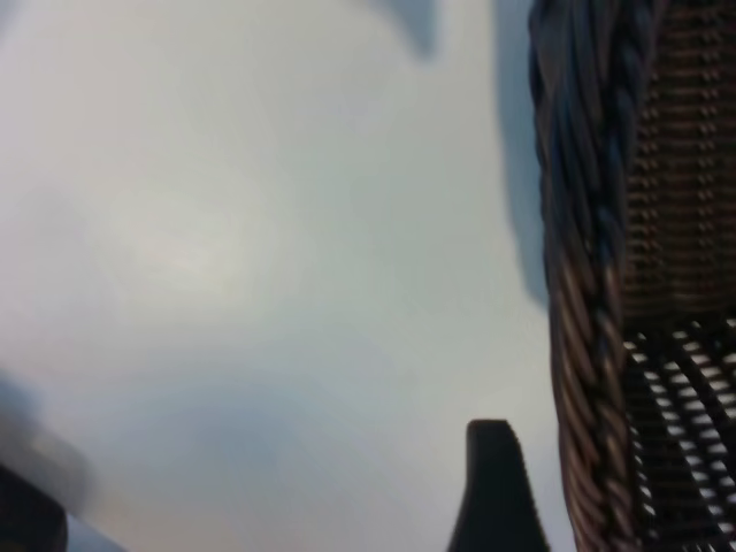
Operator: So how far away from us is the surface at <239, 493> in this picture?
Robot: 30 centimeters
Operator: Which is farther away in this picture, the surface at <240, 91> or the surface at <154, 378>?
Robot: The surface at <154, 378>
Operator: what depth is the surface at <311, 386> at
Robot: 28 centimeters
Operator: is the surface at <654, 480> more distant from the lens than the surface at <281, 522>
True or false?
Robot: False
Operator: What's the distance to the surface at <414, 359> from the camera position?
Robot: 28 centimeters
